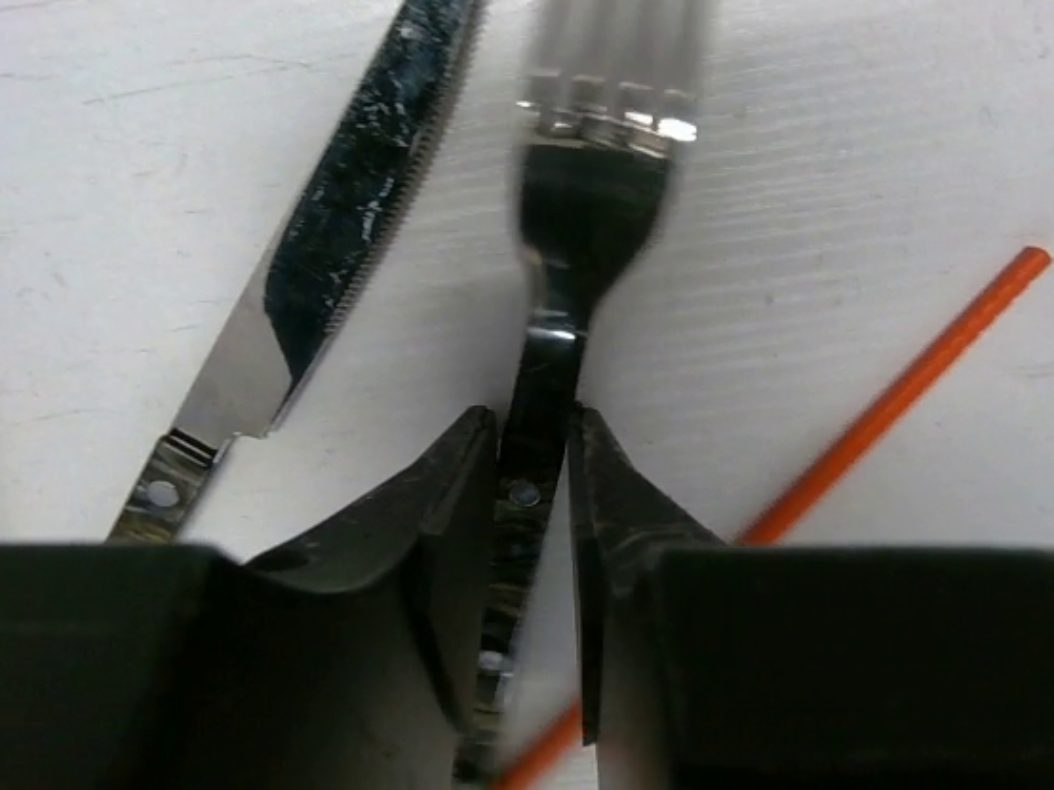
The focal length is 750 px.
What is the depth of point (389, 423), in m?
0.150
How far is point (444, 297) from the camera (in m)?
0.140
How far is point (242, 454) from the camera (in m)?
0.155
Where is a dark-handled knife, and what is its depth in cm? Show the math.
Position in the image: (326, 252)
Opposite edges: (298, 204), (383, 251)
Size in pixels = √((383 - 298)² + (251 - 204)²) = 97 px
Real size ≈ 1.7 cm
Distance = focal length × real size / size in pixels = 750 × 1.7 / 97 = 13.1 cm
